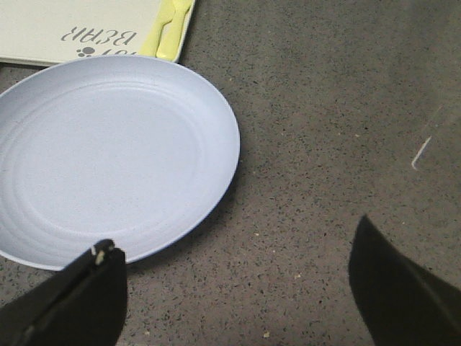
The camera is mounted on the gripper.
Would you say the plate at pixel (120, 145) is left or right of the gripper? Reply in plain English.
To line up with the plate at pixel (120, 145), the gripper must shift left.
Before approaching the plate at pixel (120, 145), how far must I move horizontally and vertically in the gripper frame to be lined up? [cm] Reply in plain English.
To center the plate at pixel (120, 145) on the tool axis, the gripper moves 10.4 centimetres left and 2.8 centimetres down.
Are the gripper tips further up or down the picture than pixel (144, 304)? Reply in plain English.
In the picture, the gripper tips appear further up.
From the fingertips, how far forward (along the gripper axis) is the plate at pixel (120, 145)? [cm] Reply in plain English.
Counting only the direction the gripper points, the plate at pixel (120, 145) is ahead of the jaw tips by 21.5 centimetres.
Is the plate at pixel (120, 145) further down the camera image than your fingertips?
No.
